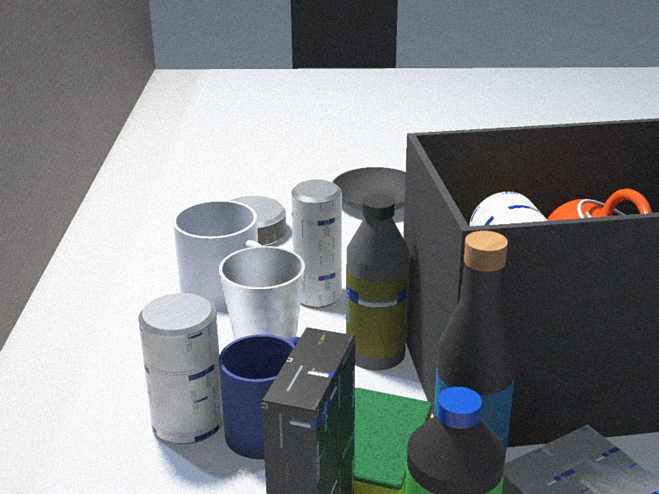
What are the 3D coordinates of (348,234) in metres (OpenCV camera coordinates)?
(0.024, -0.016, 1.169)

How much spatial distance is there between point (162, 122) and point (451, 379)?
36.95 inches

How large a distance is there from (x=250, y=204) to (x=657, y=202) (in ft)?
1.595

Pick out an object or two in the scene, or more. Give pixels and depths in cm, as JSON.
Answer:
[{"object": "can", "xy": [182, 367], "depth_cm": 78.0}, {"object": "bowl", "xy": [371, 184], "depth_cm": 127.7}]

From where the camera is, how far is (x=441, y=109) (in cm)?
155.3

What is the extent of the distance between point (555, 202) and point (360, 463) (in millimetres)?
348

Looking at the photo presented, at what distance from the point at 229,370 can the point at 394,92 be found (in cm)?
91.6

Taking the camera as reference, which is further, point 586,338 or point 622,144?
point 622,144

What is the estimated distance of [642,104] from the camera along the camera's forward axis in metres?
1.566

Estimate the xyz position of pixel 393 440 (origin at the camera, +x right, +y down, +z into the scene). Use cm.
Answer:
(5.3, 16.1, 77.4)

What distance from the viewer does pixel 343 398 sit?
65.9 cm

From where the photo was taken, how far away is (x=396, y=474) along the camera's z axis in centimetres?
73.8

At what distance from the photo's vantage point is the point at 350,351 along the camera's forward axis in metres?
0.658

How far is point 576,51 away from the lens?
13.032ft

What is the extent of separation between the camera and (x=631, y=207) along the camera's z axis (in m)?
0.946

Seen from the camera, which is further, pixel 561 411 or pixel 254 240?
pixel 254 240

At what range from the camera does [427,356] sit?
85.9cm

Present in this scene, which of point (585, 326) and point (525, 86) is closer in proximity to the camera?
point (585, 326)
